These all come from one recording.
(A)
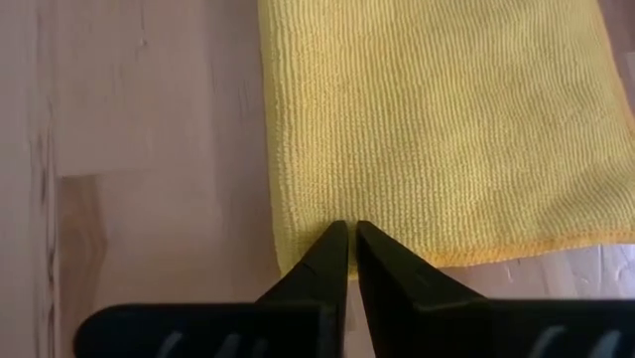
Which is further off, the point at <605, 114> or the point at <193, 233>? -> point at <605, 114>
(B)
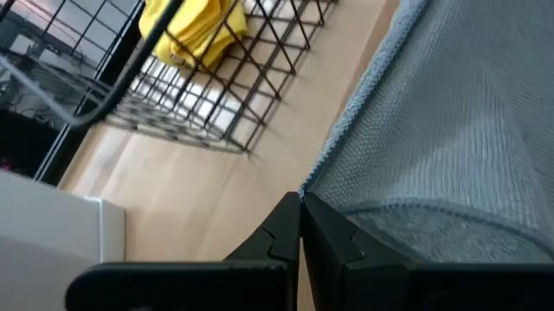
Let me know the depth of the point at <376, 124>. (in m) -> 0.13
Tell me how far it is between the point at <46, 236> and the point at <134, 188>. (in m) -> 0.09
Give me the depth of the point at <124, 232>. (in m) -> 0.26
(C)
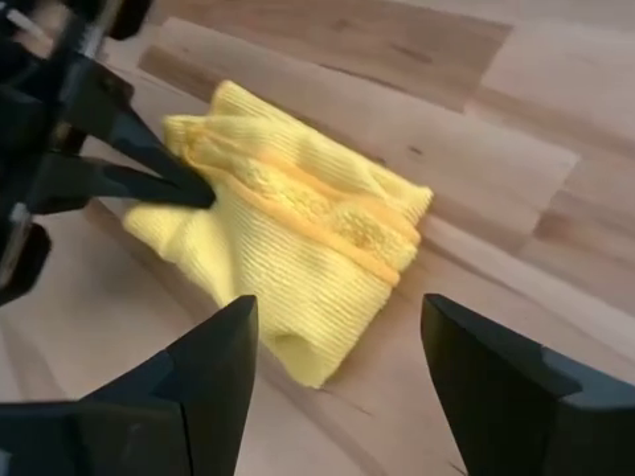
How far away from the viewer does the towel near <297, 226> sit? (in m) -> 0.18
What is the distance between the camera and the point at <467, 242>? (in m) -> 0.16
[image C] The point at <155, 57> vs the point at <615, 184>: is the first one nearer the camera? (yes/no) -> No
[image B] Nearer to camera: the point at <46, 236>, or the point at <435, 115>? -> point at <435, 115>
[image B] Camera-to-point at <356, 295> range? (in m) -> 0.05
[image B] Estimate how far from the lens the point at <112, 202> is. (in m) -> 0.29
